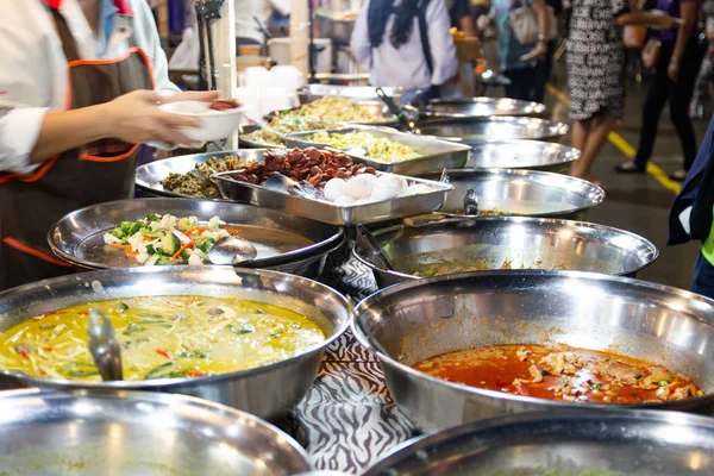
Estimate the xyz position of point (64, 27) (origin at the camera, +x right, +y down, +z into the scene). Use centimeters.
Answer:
(-78, -56, 207)

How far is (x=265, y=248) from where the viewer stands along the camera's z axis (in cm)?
206

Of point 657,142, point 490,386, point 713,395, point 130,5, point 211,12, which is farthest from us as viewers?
point 657,142

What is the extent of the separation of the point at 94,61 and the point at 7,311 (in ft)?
3.20

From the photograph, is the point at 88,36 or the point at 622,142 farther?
the point at 622,142

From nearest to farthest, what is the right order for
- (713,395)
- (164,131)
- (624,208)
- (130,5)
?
1. (713,395)
2. (164,131)
3. (130,5)
4. (624,208)

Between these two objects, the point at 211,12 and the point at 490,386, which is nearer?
the point at 490,386

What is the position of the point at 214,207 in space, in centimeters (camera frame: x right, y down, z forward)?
(-42, -9, 227)

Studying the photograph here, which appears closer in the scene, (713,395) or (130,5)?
(713,395)

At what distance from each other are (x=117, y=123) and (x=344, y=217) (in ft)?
1.99

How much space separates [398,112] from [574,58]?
8.36 ft

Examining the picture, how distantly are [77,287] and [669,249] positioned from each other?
4.86 metres

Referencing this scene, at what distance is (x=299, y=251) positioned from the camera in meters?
1.75

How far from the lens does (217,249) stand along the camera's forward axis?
6.18ft

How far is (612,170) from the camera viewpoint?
7.75 metres

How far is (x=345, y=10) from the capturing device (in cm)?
795

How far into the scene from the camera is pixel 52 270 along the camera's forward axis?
2207 mm

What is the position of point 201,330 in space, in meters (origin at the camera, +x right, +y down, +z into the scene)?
(-0.29, 0.17, 1.44)

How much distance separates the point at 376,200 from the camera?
1975 millimetres

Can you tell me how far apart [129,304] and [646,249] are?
3.97 feet

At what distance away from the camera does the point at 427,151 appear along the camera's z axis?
3168 millimetres

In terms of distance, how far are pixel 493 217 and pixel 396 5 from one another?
147 inches

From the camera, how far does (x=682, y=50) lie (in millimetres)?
6742
